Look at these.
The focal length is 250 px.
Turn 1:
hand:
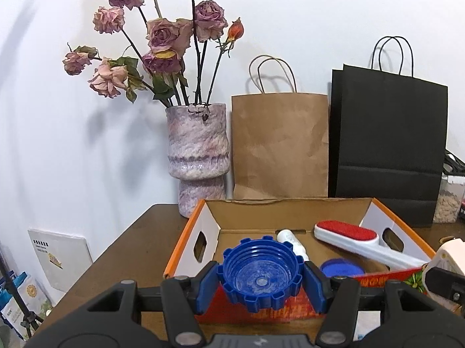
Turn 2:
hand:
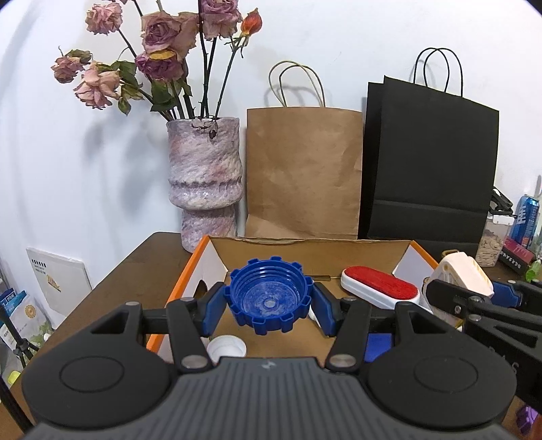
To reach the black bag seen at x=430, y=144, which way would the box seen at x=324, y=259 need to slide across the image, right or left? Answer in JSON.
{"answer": "right"}

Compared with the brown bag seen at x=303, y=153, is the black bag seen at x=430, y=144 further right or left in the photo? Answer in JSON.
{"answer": "right"}

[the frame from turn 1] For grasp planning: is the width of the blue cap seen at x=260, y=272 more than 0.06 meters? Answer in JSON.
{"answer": false}

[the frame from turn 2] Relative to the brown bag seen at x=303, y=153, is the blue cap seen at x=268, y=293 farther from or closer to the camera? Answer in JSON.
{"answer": "closer"}

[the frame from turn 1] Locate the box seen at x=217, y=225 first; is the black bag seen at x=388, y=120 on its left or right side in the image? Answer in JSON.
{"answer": "right"}

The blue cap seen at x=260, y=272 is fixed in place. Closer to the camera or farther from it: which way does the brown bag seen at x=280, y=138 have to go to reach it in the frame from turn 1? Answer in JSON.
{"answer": "closer"}

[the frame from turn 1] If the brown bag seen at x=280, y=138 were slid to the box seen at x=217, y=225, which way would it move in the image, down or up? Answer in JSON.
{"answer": "down"}

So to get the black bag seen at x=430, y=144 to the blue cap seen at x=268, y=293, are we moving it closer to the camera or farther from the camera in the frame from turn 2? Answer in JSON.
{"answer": "closer"}

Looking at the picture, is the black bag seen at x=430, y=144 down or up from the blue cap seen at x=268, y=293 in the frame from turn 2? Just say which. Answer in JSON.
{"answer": "up"}

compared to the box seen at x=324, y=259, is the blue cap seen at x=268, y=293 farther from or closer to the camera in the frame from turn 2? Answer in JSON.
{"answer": "closer"}

